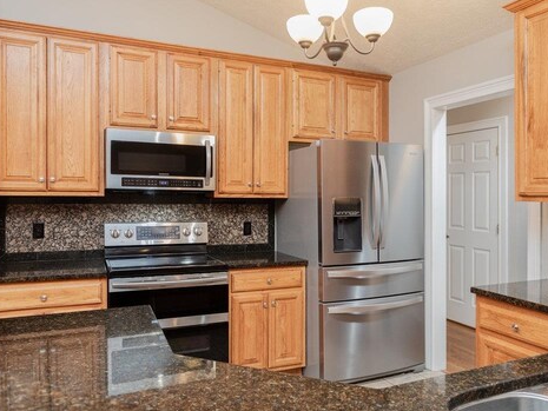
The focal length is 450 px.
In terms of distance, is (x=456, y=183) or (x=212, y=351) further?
(x=456, y=183)

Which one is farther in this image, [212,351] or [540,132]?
[212,351]

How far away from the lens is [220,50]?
3.40 meters

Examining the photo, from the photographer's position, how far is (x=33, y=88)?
2.80 meters

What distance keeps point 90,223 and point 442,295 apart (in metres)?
2.68

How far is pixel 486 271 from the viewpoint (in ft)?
14.3

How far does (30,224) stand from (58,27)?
131 cm

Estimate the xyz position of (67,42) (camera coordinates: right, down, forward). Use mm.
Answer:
(-1317, -1041, 2876)

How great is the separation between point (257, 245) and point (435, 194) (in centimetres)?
146

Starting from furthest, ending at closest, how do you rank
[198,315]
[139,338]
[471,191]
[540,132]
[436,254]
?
[471,191] → [436,254] → [198,315] → [540,132] → [139,338]

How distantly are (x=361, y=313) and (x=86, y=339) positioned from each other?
214 cm

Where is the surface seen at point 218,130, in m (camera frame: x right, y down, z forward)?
(-0.40, -0.55, 3.22)

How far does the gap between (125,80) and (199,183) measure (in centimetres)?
84

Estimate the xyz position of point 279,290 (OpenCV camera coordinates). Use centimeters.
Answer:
(4, 59, 312)

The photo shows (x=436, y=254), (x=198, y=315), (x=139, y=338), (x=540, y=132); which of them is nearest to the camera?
(x=139, y=338)

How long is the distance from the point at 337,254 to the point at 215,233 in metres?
1.02

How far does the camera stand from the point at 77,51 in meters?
2.90

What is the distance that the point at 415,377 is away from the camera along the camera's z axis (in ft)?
10.8

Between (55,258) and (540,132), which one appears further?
(55,258)

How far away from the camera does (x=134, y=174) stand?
297 centimetres

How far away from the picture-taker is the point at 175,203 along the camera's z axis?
342cm

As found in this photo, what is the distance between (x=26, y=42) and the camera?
2.79 metres

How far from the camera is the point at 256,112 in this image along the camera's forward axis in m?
3.32
